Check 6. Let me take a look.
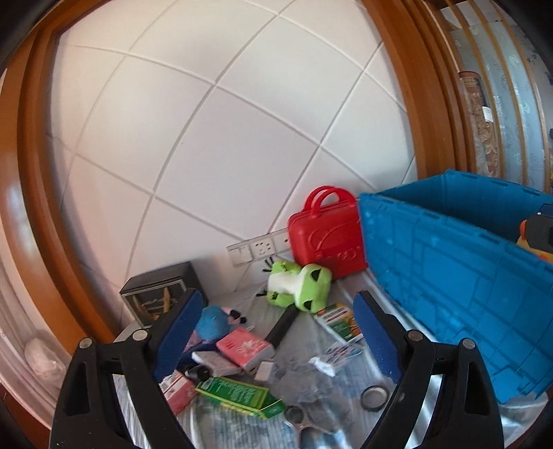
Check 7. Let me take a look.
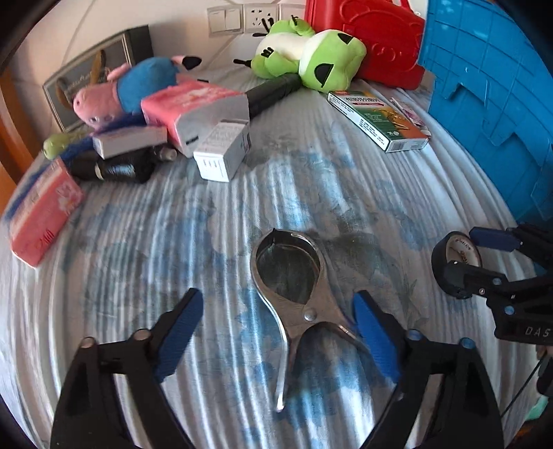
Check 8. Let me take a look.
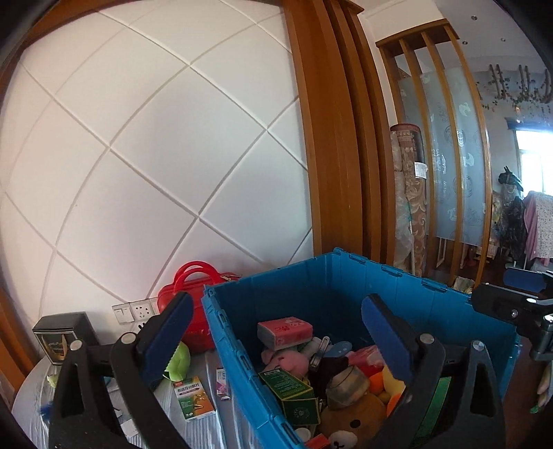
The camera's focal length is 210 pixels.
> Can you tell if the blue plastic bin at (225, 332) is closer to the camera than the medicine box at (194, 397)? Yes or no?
yes
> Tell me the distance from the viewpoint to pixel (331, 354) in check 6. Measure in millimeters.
396mm
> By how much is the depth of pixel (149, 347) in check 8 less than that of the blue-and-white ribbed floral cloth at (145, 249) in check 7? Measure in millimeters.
79mm
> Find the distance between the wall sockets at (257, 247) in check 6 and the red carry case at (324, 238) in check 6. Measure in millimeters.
248mm
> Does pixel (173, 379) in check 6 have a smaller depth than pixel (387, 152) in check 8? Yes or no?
yes
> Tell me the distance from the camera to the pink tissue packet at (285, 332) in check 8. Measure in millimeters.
458mm
